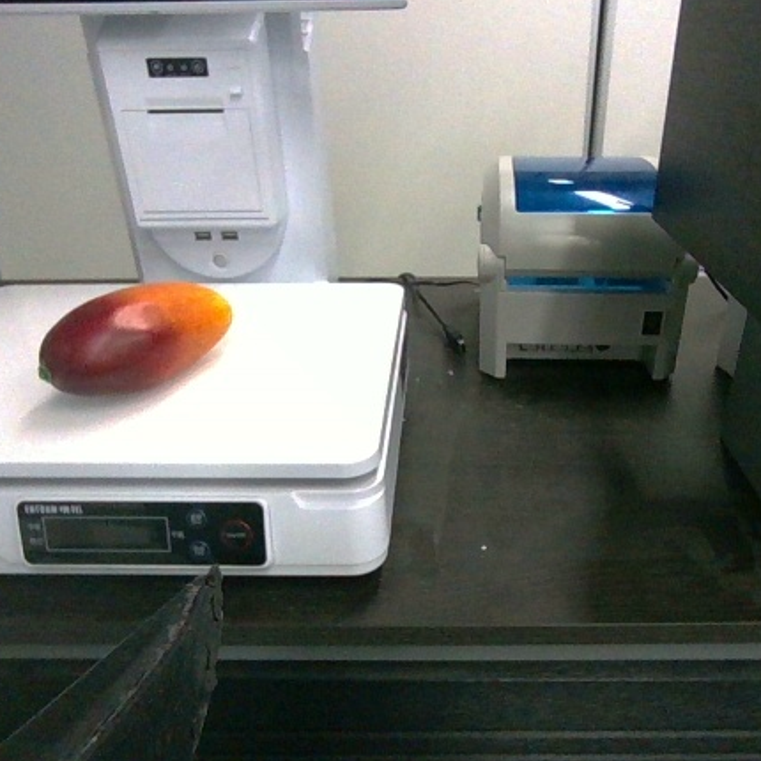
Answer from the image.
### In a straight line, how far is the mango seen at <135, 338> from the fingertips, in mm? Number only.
360

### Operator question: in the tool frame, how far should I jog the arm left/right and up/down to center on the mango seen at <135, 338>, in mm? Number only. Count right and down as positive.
(-186, 87)

